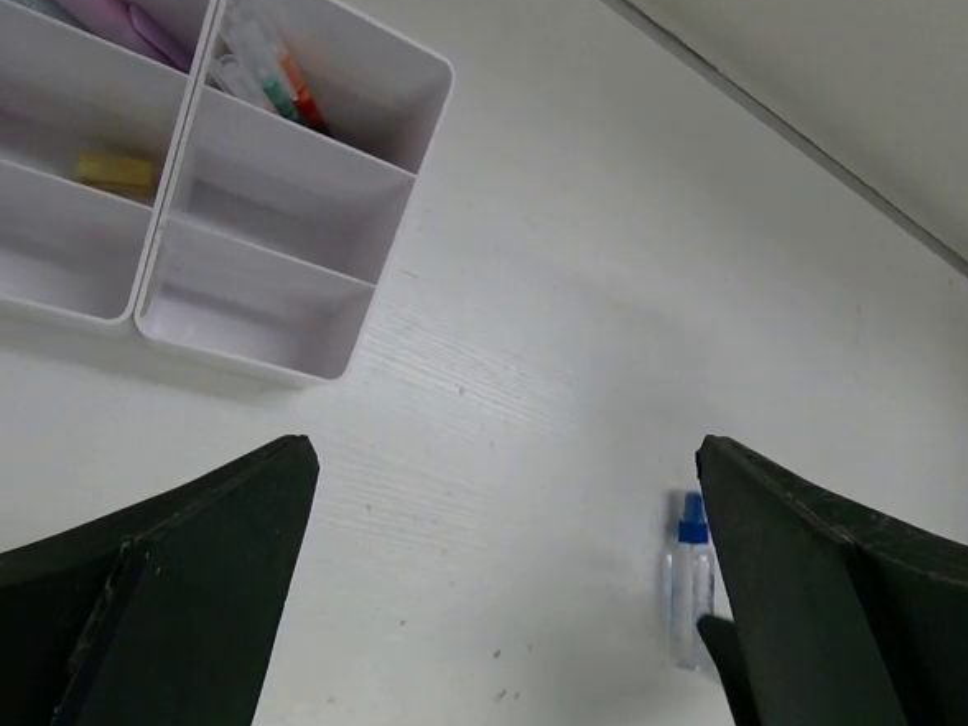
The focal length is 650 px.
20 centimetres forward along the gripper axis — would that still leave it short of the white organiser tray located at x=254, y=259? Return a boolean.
False

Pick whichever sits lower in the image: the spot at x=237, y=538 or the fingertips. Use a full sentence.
In the image, the spot at x=237, y=538 appears lower than the fingertips.

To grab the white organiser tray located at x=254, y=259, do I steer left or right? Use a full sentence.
Aligning the TCP with the white organiser tray located at x=254, y=259 requires a shift to the left.

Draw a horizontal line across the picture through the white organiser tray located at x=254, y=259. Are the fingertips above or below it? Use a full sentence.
In the picture, the fingertips are below the white organiser tray located at x=254, y=259.

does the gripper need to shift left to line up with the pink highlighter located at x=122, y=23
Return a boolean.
True

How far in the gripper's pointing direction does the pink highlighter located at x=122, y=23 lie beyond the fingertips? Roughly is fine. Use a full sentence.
The forward distance from the fingertips along the approach axis to the pink highlighter located at x=122, y=23 is 21 centimetres.

